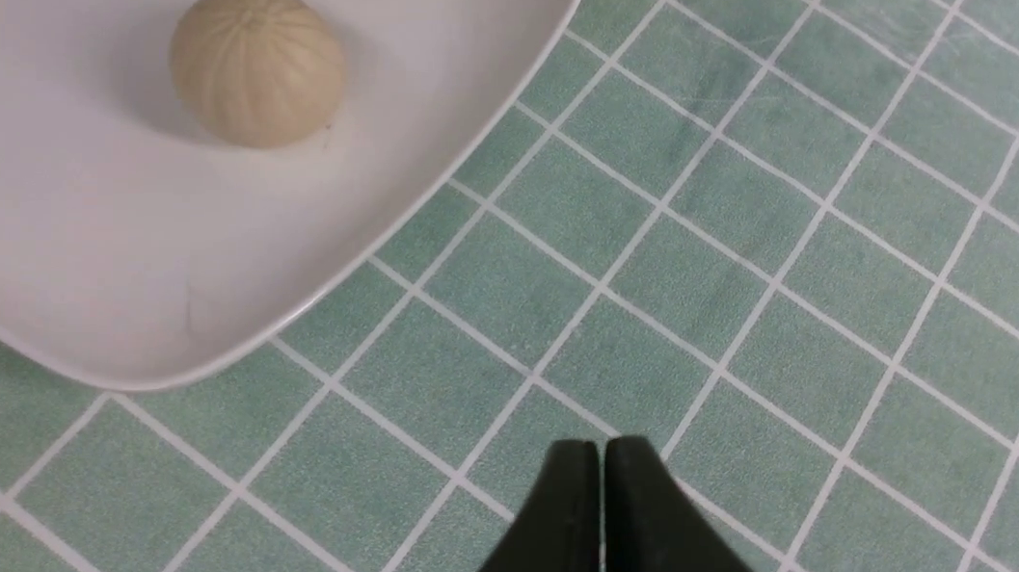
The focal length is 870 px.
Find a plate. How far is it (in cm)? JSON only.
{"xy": [135, 242], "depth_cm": 27.6}
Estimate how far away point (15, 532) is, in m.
0.245
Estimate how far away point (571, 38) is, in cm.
34.0
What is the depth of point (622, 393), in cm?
28.5
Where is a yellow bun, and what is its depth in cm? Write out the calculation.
Location: (255, 59)
Endpoints: (189, 111), (324, 21)
Apparent size = √((324 − 189)² + (111 − 21)²) = 162 px
Physical size ≈ 5.0 cm
Depth = focal length × physical size / apparent size = 870 × 5.0 / 162 = 26.9 cm
